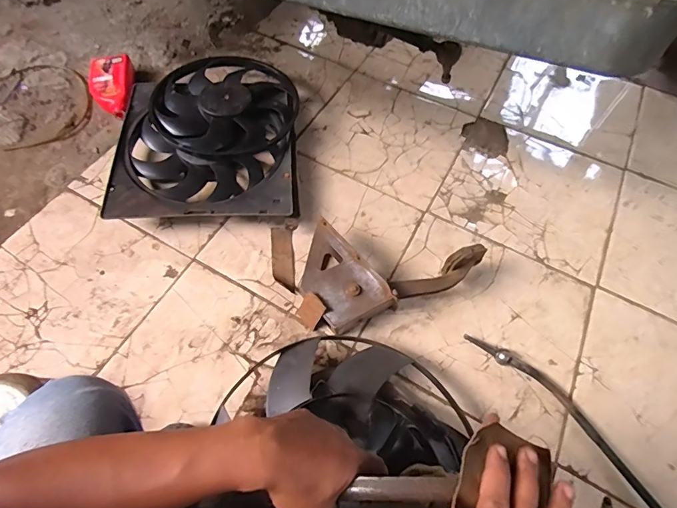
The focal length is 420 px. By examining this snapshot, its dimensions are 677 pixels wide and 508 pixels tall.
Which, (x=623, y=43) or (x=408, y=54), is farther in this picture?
(x=408, y=54)

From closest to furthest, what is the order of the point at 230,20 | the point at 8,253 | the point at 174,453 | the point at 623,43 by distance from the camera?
the point at 174,453
the point at 623,43
the point at 8,253
the point at 230,20

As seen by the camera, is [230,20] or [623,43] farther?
[230,20]

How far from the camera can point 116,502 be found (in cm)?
28.3

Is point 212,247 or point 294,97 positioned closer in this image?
point 212,247

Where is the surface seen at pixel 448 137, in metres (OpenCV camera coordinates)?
(0.301, -0.325, 1.163)

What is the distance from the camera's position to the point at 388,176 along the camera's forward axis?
108.0cm

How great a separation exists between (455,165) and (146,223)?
30.95 inches

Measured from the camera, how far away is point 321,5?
1.943 ft

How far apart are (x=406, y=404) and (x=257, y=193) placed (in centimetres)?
53.3

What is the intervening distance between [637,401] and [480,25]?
74.9cm

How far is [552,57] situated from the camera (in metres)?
0.555

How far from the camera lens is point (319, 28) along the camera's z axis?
134.7 cm

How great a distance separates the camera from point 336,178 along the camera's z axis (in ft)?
3.455

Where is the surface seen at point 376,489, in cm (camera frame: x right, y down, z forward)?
(2.9, 18.9, 35.2)

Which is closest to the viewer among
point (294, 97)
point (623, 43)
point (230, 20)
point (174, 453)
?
point (174, 453)

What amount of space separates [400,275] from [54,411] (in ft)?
2.347

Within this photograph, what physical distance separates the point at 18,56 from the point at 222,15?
601mm

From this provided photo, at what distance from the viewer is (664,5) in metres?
0.481

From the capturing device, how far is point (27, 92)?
1.073m

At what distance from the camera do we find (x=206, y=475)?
0.305 metres

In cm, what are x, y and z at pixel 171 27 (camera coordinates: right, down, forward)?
(-52.7, -71.5, 124.5)

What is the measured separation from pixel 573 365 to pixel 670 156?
0.694 m
